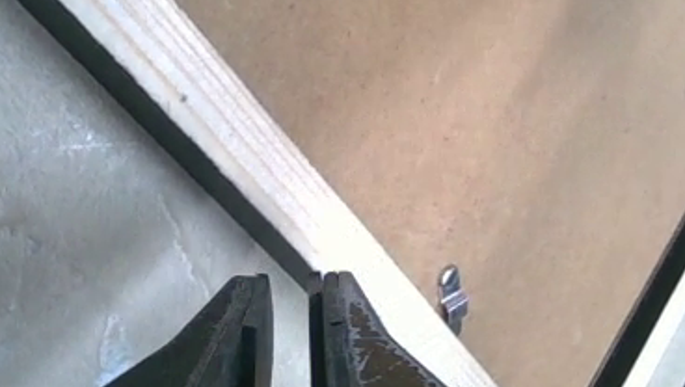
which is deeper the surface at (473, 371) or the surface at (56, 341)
the surface at (473, 371)
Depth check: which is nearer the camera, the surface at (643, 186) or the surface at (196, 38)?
the surface at (196, 38)
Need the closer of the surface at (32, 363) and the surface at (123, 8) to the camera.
the surface at (123, 8)
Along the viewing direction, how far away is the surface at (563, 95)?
about 23.3 centimeters
